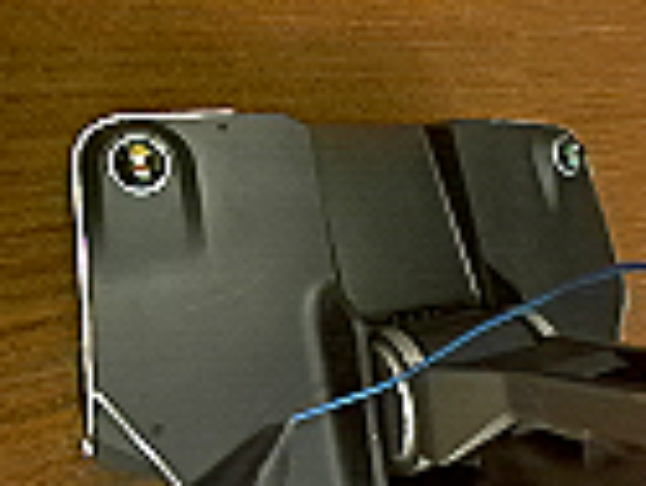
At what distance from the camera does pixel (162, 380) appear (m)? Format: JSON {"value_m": 0.412}
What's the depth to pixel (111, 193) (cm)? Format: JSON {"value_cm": 42.9}
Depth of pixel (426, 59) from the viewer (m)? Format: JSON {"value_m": 0.713}
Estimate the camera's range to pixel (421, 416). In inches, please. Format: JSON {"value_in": 15.1}
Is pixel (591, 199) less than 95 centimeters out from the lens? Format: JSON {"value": true}
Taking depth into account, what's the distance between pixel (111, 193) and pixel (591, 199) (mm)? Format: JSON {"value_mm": 604}
